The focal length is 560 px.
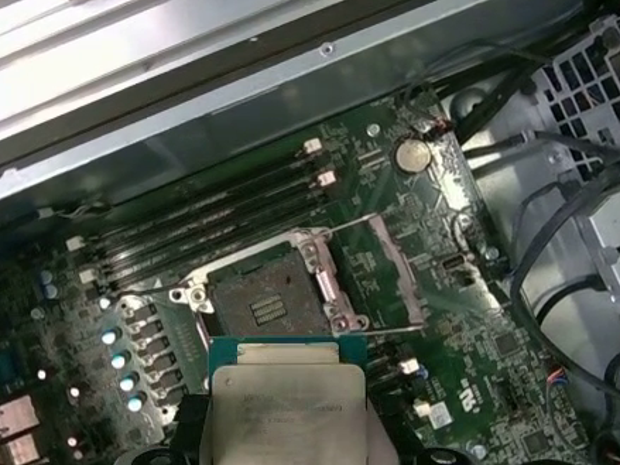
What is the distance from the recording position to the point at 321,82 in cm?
25.4

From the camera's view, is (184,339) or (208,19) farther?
(208,19)

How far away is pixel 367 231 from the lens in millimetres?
338

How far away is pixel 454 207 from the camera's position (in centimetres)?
34.2

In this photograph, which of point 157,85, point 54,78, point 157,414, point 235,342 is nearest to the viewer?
point 235,342

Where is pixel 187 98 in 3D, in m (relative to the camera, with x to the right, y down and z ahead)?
(-0.042, -0.046, 0.186)

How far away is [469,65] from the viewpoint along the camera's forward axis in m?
0.356

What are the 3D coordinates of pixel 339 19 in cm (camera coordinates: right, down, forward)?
(1.0, -7.3, 18.9)

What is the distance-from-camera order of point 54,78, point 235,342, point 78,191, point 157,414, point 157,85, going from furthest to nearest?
point 54,78 > point 157,414 > point 78,191 > point 157,85 > point 235,342

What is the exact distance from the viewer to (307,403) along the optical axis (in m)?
0.156

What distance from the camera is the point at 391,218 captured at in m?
0.339

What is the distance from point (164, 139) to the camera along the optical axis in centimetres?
23.6

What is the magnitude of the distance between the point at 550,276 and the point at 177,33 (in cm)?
28.1

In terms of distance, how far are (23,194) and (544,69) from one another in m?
0.297

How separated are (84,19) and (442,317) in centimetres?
29.6

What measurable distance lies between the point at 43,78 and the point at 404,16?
261mm

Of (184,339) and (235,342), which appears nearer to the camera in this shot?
(235,342)

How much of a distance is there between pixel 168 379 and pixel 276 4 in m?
0.240

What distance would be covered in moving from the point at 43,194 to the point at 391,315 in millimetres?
204

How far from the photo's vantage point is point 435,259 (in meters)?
0.341

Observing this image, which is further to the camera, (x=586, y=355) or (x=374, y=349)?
(x=586, y=355)

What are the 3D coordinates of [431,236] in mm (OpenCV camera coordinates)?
(71, 2, 341)

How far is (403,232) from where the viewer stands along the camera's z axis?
0.340 metres
